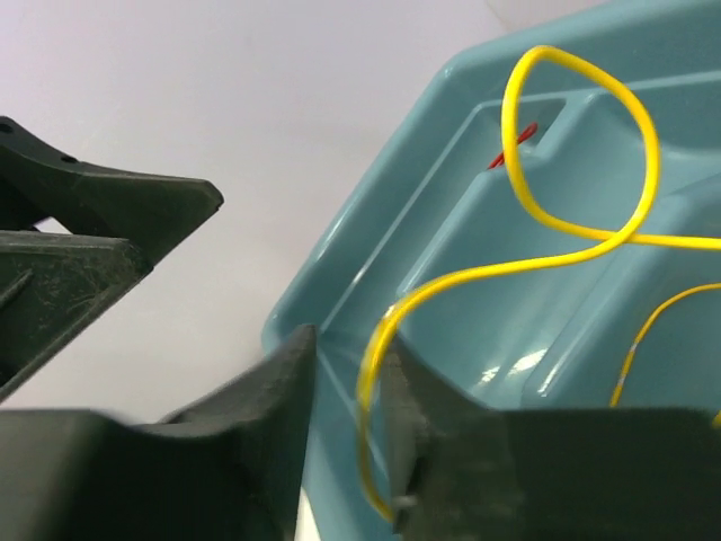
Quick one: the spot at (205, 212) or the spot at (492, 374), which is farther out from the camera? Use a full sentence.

Out of the spot at (492, 374) and the spot at (205, 212), the one further from the camera is the spot at (492, 374).

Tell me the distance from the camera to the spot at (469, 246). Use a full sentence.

In camera coordinates, the spot at (469, 246) has a depth of 27.1 cm.

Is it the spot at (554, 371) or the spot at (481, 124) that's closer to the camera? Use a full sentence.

Between the spot at (554, 371) and the spot at (481, 124), the lens is nearest to the spot at (554, 371).

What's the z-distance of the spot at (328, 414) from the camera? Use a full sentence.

The z-distance from the camera to the spot at (328, 414) is 27.8 cm.

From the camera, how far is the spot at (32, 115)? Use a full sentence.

The spot at (32, 115) appears at a camera distance of 43.3 cm.

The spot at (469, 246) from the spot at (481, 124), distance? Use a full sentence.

A string stretched from the spot at (469, 246) to the spot at (481, 124) would measure 15.9 cm.

